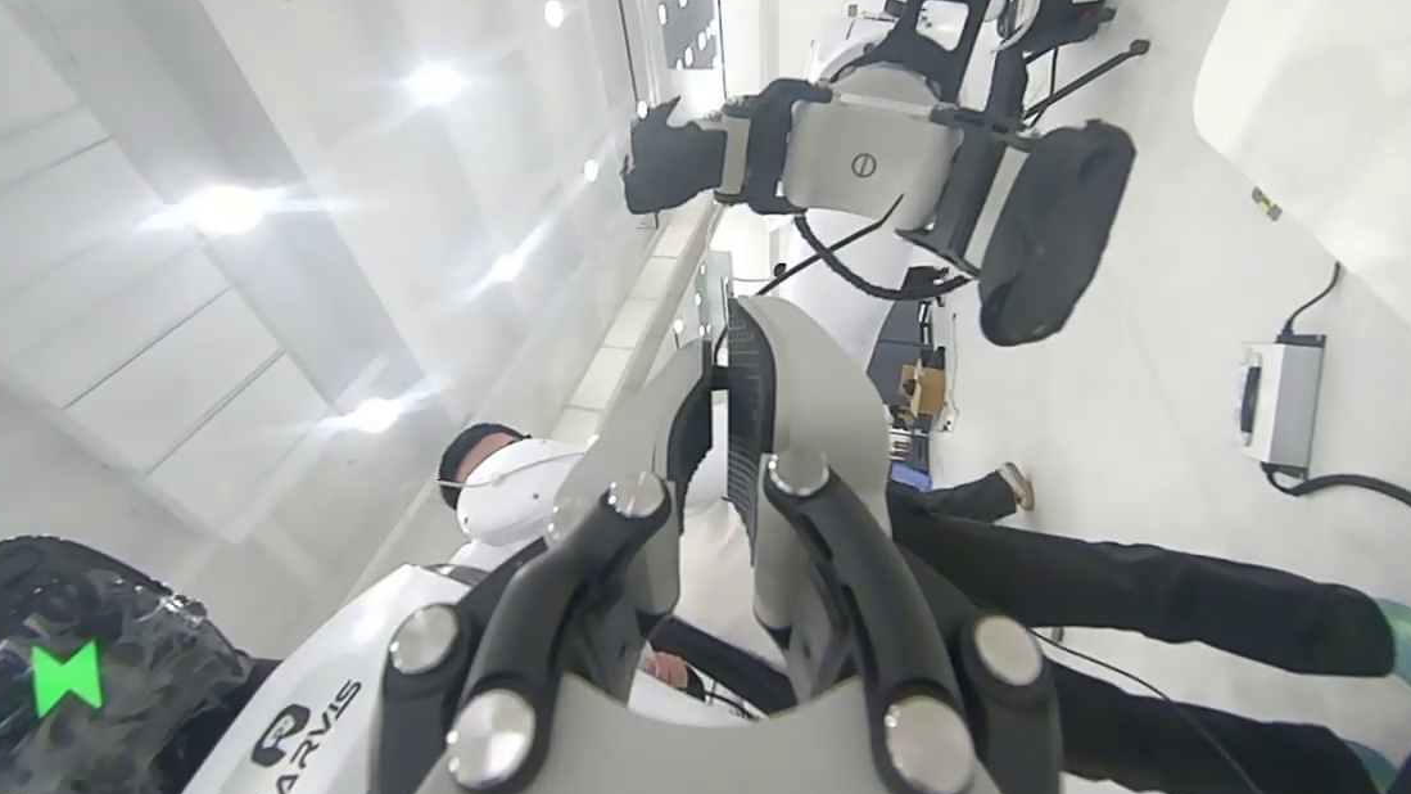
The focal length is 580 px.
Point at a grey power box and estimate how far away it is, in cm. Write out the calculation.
Pixel: (1279, 371)
Edge pixels: (1268, 464), (1285, 341)
Size in the image = √((1285 - 1268)² + (464 - 341)²) = 124 px
Actual size ≈ 25.3 cm
Distance from the camera = focal length × actual size / size in the image = 580 × 25.3 / 124 = 118.3 cm
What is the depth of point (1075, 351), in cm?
226.0
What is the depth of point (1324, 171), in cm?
30.9
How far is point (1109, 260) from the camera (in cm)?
208.3
